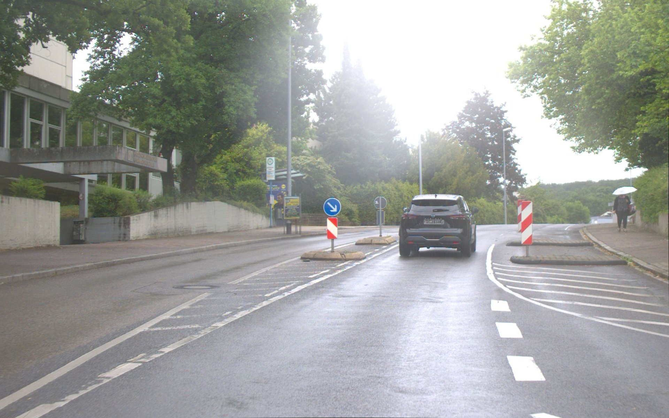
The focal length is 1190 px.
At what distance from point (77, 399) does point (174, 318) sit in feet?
19.4

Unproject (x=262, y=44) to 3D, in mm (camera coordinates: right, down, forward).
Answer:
(-2574, -5920, 44296)

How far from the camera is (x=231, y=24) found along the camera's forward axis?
44.3 m

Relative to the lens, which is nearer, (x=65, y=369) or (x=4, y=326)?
(x=65, y=369)

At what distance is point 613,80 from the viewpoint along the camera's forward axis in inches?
2056

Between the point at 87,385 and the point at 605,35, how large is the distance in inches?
1899

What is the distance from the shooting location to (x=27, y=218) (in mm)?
30157

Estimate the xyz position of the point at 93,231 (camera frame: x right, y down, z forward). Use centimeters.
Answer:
(-778, 85, 3885)

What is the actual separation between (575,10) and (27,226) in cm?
3759

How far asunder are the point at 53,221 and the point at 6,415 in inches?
954

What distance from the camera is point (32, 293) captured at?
18.0m

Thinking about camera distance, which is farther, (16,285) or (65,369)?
(16,285)

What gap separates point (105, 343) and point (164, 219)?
2914 centimetres

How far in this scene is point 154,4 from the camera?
103 feet

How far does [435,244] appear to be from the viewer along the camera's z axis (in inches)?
1163

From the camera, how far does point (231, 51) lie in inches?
1721

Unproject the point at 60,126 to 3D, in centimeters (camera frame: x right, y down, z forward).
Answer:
(-1103, -314, 4850)

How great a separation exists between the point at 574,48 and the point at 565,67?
1.02 meters

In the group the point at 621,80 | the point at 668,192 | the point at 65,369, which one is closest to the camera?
the point at 65,369

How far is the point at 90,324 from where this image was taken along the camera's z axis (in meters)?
14.0

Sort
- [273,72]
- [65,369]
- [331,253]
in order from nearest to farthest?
1. [65,369]
2. [331,253]
3. [273,72]

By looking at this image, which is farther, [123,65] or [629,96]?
[629,96]

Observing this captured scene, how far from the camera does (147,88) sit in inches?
1716
